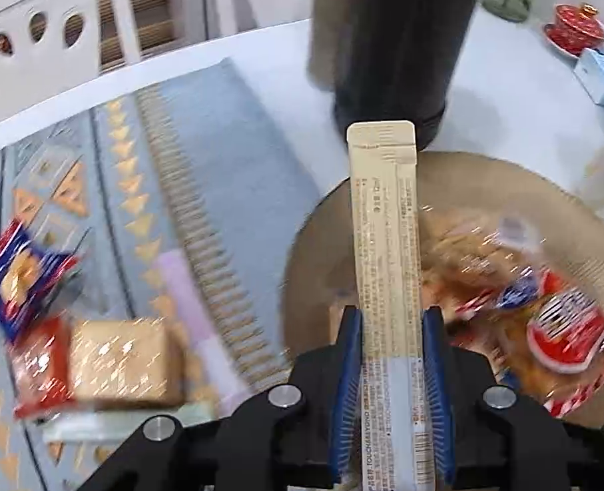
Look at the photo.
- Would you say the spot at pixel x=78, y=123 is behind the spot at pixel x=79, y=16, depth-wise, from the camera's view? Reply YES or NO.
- NO
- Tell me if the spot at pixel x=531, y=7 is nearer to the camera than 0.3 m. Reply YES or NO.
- NO
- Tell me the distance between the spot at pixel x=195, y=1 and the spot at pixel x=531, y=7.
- 0.85 m
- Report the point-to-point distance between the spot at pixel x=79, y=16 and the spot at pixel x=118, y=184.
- 0.37 m
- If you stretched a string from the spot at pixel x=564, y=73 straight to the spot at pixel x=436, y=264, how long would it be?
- 0.49 m
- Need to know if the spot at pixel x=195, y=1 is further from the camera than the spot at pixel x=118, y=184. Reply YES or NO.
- YES
